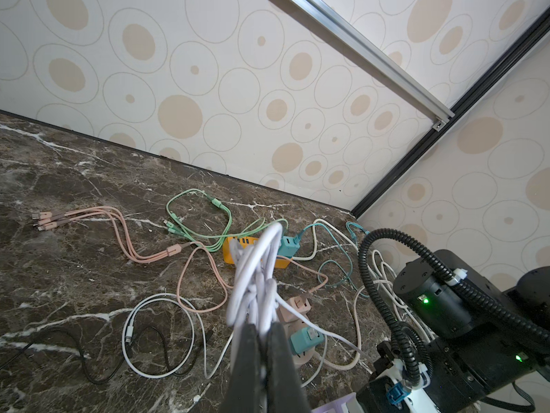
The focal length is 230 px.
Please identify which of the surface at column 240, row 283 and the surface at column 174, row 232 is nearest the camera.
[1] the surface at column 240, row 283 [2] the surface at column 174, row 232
1
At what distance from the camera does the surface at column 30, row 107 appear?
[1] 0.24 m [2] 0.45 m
2
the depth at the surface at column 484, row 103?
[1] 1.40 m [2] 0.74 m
2
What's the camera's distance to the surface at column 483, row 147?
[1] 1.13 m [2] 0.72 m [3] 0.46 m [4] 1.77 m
2
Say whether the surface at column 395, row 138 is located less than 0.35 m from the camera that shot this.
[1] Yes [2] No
2
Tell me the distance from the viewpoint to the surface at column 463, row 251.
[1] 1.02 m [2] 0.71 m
2
